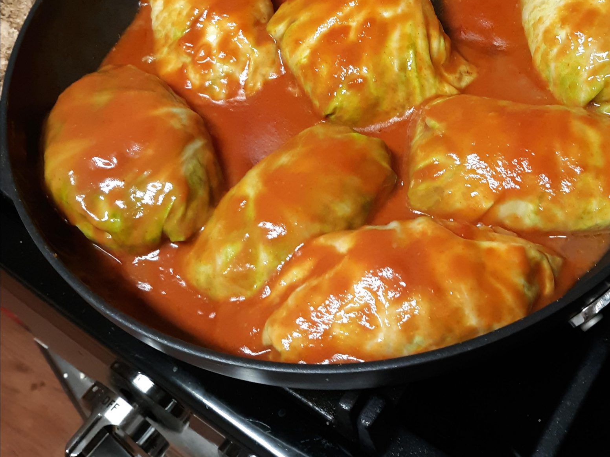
1. Estimate the physical length of the stuffed cabbage roll at (403, 291) from the picture. Answer in m. Answer in JSON.
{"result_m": 0.116}
